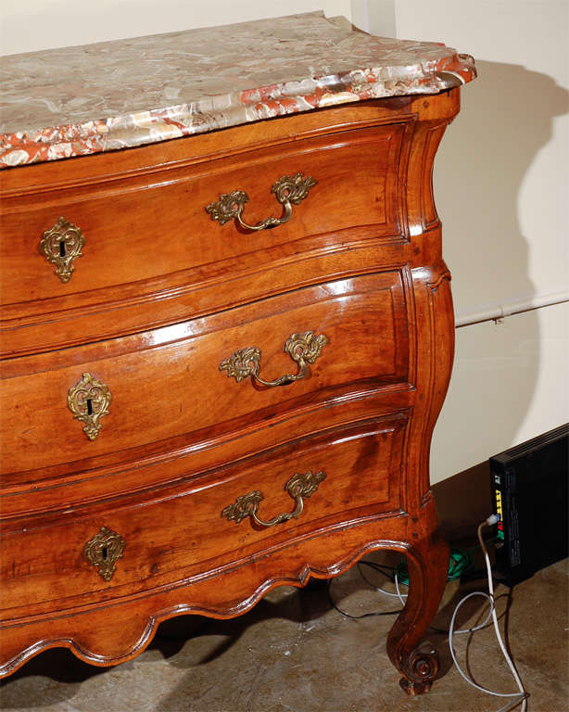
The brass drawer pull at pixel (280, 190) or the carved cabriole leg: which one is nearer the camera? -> brass drawer pull
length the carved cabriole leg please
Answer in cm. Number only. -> 25
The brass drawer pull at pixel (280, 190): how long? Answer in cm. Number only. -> 14
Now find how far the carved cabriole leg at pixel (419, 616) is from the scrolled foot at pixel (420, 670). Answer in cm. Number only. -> 10
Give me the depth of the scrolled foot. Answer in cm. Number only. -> 205
